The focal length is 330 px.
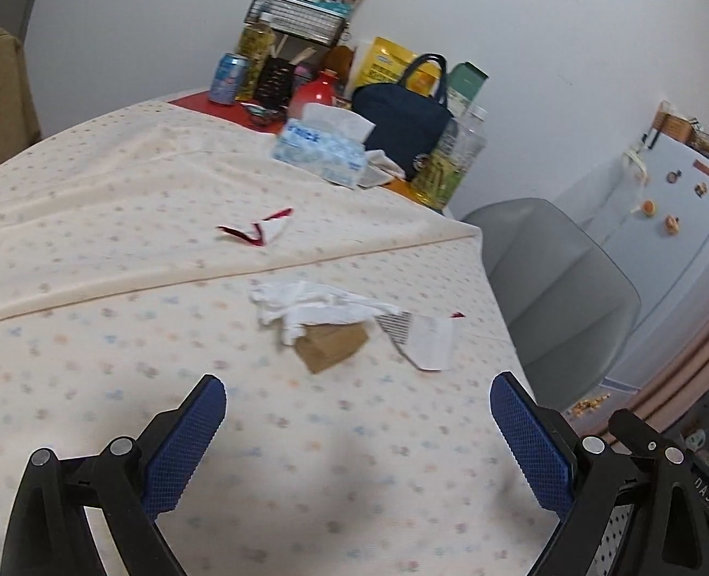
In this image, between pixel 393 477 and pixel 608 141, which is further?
pixel 608 141

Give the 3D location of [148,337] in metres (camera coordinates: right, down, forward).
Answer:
(-0.134, 0.032, 0.186)

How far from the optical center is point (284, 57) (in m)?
0.69

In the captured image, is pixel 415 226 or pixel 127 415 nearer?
pixel 127 415

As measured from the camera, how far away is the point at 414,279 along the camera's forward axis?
39.6 cm

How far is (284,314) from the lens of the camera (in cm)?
22.4

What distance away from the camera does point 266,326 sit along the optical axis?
24.2cm

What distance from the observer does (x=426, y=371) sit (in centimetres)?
28.6

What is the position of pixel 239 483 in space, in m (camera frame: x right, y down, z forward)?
(-0.062, 0.107, 0.151)

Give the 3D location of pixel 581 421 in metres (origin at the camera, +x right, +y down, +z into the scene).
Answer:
(0.909, 0.537, 1.028)

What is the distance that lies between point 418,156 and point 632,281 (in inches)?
33.90

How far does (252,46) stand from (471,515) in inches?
34.69

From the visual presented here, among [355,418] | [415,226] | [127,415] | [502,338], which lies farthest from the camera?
[415,226]

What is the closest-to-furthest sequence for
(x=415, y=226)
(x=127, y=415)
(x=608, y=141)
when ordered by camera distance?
(x=127, y=415)
(x=415, y=226)
(x=608, y=141)

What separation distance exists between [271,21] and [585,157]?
113.6 cm

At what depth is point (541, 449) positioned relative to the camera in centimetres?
7.3

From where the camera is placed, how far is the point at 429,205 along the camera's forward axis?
0.66 m

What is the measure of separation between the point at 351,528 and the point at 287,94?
2.944 ft

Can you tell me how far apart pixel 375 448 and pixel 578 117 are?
4.042ft

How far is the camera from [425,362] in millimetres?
280

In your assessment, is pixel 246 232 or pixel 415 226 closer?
pixel 246 232

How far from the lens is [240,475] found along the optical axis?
6.08 inches

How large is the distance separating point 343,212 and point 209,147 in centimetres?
20.8
